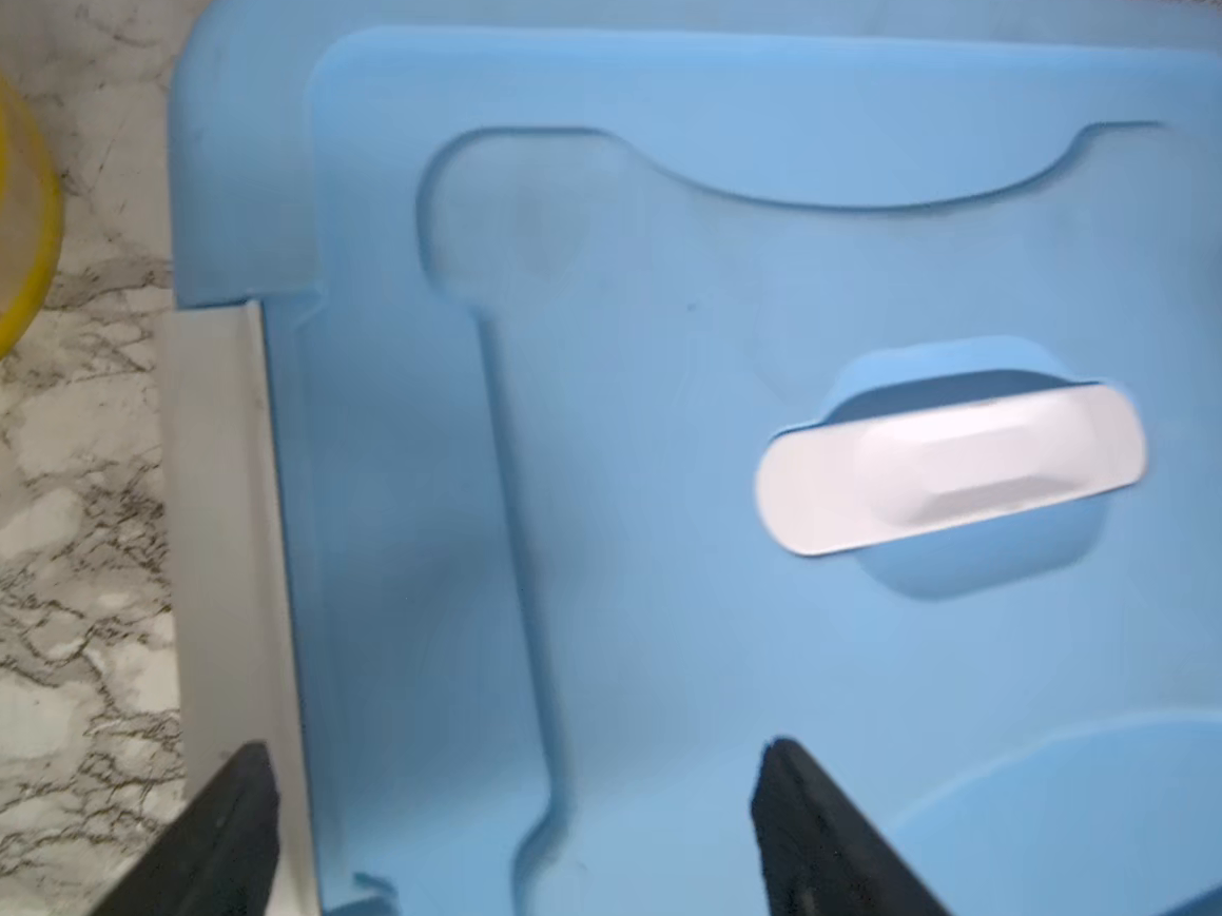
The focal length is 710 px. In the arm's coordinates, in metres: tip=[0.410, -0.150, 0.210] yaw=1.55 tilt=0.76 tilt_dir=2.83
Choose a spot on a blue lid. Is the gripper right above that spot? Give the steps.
Blue lid: at (620, 220)
Spot straight below the gripper: (462, 741)
Error right in the image ≈ 0.032 m
Error up in the image ≈ 0.095 m
Image right, in the arm's axes = (cos(yaw), sin(yaw)) = (cos(1.55), sin(1.55)) = (0.021, 1.000)
Image up, in the arm's axes = (-sin(yaw), cos(yaw)) = (-1.000, 0.021)
Move = error right × image right + error up × image up = 0.032 × (0.021, 1.000) + 0.095 × (-1.000, 0.021) = (-0.094, 0.034) m
New position = tip + move = (0.410, -0.150) + (-0.094, 0.034) = (0.316, -0.116) m
Distance to move = √((-0.094)² + 0.034²) = 0.100 m
Lined up (within 0.02 m)? 0.100 ≥ 0.02, so no
